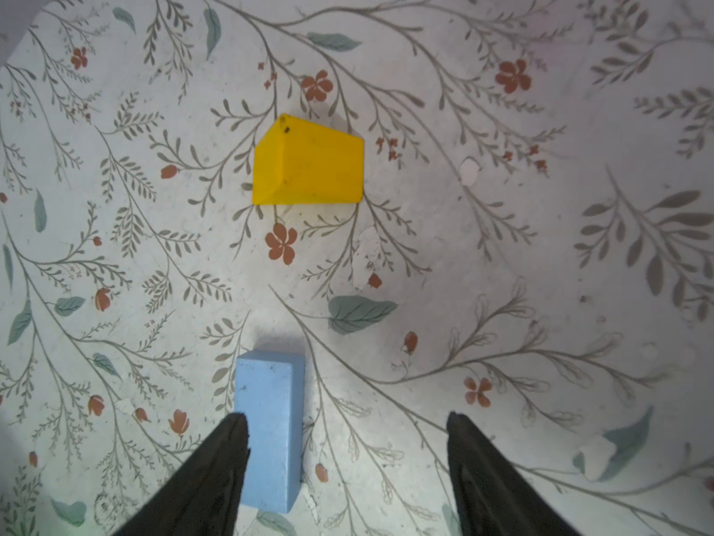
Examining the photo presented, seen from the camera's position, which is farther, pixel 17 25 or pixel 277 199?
pixel 17 25

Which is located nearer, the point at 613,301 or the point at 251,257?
the point at 613,301

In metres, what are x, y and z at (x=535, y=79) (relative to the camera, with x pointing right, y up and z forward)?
(0.076, 0.076, 0.129)

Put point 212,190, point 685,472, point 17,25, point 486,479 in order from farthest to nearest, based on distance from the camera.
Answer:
point 17,25
point 212,190
point 685,472
point 486,479

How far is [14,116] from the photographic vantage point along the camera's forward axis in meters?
0.191

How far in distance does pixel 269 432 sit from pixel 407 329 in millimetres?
74

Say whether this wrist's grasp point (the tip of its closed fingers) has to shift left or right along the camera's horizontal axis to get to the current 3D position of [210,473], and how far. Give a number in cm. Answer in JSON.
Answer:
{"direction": "left", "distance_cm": 3.0}

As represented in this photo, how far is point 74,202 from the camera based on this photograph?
0.178 meters

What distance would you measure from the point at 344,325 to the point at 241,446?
64 millimetres

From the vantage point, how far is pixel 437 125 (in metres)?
0.137

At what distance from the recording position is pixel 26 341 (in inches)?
7.13

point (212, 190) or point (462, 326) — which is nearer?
point (462, 326)

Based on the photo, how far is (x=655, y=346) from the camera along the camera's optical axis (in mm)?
118

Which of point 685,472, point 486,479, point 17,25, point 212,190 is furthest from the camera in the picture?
point 17,25

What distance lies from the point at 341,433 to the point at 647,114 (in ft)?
0.586

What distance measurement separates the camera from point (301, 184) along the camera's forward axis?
124mm

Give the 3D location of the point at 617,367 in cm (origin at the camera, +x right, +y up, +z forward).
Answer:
(10.1, -3.6, 12.0)

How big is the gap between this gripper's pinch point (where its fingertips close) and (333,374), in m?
0.047

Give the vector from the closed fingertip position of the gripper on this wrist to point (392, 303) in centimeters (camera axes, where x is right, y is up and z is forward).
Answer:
(2.0, 3.4, 4.2)

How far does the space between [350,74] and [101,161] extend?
157 mm

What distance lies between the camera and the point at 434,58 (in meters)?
0.138

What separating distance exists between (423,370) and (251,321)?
86 millimetres

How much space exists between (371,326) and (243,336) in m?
0.067

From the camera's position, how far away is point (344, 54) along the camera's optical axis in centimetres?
14.7

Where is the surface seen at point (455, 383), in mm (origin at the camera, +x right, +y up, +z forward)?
(42, -46, 131)

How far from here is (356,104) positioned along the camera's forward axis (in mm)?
144

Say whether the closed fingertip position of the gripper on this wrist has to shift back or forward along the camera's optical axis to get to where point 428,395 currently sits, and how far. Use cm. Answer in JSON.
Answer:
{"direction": "forward", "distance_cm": 3.8}
